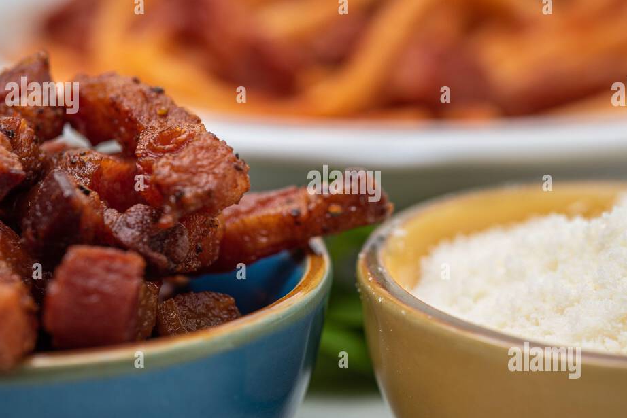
Prompt: is the fried pork cube at (x=162, y=146) thinner than 3 cm across
Response: Yes.

Prompt: Could you tell me the width of the crispy bacon piece at (x=291, y=221)?
Response: 1.1 cm.

Prompt: the depth at the crispy bacon piece at (x=291, y=221)?
Response: 27.7 cm.

Prompt: The fried pork cube at (x=162, y=146): how long?
Response: 3.5 cm.

Prompt: Along the viewing direction, how far away is the fried pork cube at (x=162, y=146)?
Response: 25.8 cm.

